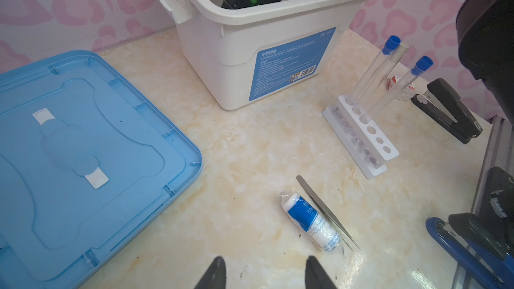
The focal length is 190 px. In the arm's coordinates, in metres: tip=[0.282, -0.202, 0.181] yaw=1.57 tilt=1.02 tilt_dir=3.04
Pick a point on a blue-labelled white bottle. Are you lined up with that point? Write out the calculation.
Blue-labelled white bottle: at (311, 221)
Where the gripper would land if lowered vertically: (239, 276)
Offset right in the image ≈ 0.092 m
Offset up in the image ≈ 0.059 m
Image right, in the arm's axes = (cos(yaw), sin(yaw)) = (cos(1.57), sin(1.57)) = (0.001, 1.000)
Image up, in the arm's axes = (-sin(yaw), cos(yaw)) = (-1.000, 0.001)
Move = offset right × image right + offset up × image up = 0.092 × (0.001, 1.000) + 0.059 × (-1.000, 0.001) = (-0.059, 0.092) m
Target = tip + move = (0.282, -0.202) + (-0.059, 0.092) = (0.223, -0.110) m
Distance to move = √((-0.059)² + 0.092²) = 0.109 m
Lined up (within 0.02 m)? 0.109 ≥ 0.02, so no
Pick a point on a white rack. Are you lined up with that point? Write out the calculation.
White rack: at (363, 133)
Where the gripper would land if lowered vertically: (239, 276)
Offset right in the image ≈ 0.201 m
Offset up in the image ≈ 0.199 m
Image right, in the arm's axes = (cos(yaw), sin(yaw)) = (cos(1.57), sin(1.57)) = (0.001, 1.000)
Image up, in the arm's axes = (-sin(yaw), cos(yaw)) = (-1.000, 0.001)
Move = offset right × image right + offset up × image up = 0.201 × (0.001, 1.000) + 0.199 × (-1.000, 0.001) = (-0.199, 0.201) m
Target = tip + move = (0.282, -0.202) + (-0.199, 0.201) = (0.083, -0.001) m
Distance to move = √((-0.199)² + 0.201²) = 0.283 m
Lined up (within 0.02 m)? 0.283 ≥ 0.02, so no
